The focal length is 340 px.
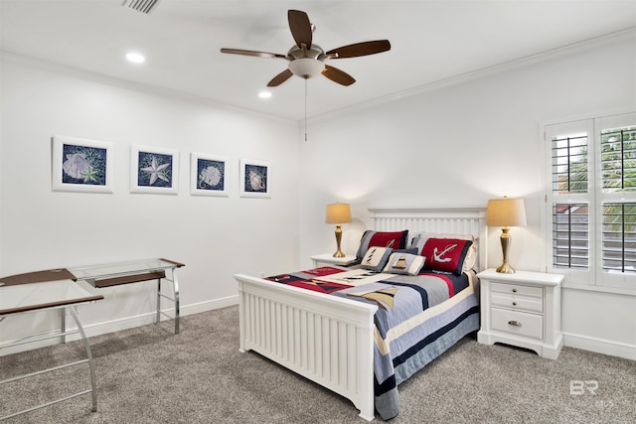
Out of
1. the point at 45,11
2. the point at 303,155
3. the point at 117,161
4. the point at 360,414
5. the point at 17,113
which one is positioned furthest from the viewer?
the point at 303,155

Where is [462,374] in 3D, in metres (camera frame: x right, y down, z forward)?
(1.08, 1.22, 2.54)

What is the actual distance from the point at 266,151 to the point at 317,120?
934 millimetres

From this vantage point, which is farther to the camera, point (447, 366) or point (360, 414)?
point (447, 366)

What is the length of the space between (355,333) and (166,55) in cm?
289

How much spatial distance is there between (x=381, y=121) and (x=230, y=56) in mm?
2107

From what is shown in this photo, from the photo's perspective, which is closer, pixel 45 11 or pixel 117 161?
pixel 45 11

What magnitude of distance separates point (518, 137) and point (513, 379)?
7.24 ft

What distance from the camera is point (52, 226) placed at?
325 centimetres

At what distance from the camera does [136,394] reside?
2350mm

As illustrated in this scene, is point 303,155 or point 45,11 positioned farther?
point 303,155

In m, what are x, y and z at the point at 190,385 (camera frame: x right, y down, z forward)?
(-0.92, 1.26, 2.46)

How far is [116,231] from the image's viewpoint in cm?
363

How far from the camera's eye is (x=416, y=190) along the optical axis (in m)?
4.11

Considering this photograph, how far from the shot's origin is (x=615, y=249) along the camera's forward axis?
281 centimetres

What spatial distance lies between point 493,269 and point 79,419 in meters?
3.51

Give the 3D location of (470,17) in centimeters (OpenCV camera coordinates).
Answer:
(115, -147, 256)

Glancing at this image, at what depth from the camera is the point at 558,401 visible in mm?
2186

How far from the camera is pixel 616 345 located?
111 inches

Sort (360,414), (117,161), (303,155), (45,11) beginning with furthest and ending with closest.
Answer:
(303,155) > (117,161) > (45,11) > (360,414)

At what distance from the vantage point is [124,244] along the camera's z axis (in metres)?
3.69

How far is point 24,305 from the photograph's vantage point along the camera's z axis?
191 centimetres

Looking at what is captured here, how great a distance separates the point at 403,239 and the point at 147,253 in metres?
2.90
